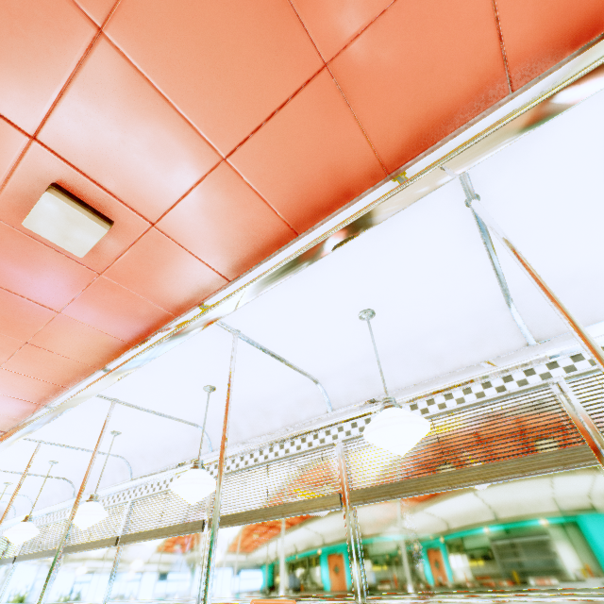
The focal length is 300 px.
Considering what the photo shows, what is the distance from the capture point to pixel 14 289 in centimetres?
228

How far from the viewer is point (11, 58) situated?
1.29 meters

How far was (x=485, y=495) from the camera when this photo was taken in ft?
7.55

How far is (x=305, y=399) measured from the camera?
353 cm

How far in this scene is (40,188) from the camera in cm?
171

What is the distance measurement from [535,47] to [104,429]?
4.49m

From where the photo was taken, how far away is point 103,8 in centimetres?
120

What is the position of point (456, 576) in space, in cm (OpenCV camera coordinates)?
(111, 198, 218)

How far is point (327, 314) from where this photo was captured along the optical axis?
2539 millimetres

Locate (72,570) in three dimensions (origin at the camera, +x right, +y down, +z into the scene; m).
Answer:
(-3.80, 4.43, 4.99)

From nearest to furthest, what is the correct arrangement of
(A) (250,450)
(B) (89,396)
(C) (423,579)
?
(C) (423,579) < (B) (89,396) < (A) (250,450)

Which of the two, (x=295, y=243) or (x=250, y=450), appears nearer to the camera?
(x=295, y=243)

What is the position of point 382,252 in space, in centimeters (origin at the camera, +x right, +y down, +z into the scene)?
(55, -34, 206)

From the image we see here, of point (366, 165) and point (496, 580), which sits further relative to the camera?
point (496, 580)

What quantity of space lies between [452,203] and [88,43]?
1941 millimetres

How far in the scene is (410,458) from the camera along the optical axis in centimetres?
275

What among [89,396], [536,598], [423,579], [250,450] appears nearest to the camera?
[536,598]

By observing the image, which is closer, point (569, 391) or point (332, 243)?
point (332, 243)

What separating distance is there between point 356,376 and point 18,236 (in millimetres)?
2984

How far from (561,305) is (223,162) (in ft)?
5.70

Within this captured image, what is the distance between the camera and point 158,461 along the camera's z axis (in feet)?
15.7

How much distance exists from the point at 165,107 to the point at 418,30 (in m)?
1.19

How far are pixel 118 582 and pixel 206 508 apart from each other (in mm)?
1821
